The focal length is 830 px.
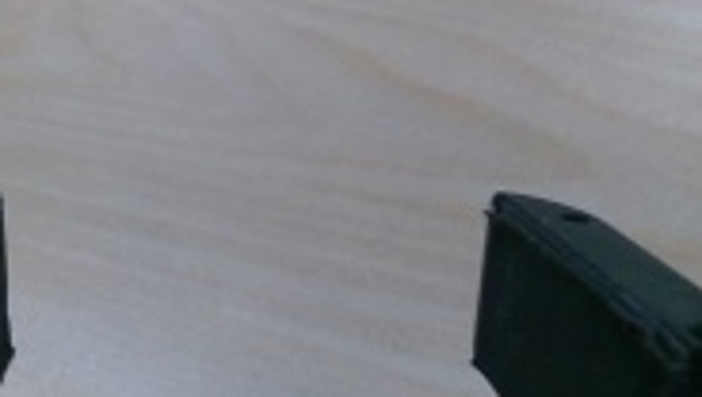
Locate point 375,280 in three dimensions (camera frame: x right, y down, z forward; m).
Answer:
(0.004, 0.015, 0.152)

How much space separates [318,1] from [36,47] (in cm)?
6.7

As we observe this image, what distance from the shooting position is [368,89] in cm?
17.8

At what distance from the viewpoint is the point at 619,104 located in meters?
0.177

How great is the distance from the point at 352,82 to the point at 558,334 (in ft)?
0.323

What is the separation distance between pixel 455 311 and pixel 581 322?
0.063m

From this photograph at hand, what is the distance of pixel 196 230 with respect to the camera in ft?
0.515

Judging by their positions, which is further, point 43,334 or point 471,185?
point 471,185

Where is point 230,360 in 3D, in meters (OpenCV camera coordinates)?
(-0.021, 0.028, 0.142)

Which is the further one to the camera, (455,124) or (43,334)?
(455,124)

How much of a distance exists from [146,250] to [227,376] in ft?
0.099

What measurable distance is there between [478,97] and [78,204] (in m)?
0.084

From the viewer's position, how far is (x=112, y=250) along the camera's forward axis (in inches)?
6.05

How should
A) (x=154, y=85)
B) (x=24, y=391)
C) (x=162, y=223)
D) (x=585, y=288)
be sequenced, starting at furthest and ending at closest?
(x=154, y=85) > (x=162, y=223) > (x=24, y=391) > (x=585, y=288)

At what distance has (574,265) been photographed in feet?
0.290

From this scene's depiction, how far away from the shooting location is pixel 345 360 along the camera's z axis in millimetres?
143

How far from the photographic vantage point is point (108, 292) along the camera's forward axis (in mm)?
149

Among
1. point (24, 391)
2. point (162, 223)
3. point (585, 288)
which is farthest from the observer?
point (162, 223)

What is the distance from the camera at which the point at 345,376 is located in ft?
0.464

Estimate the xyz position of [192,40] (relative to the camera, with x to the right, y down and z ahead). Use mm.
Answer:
(-36, -36, 186)

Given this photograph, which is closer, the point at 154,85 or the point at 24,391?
the point at 24,391

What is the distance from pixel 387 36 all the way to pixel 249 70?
0.101 feet

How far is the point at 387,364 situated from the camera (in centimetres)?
14.3
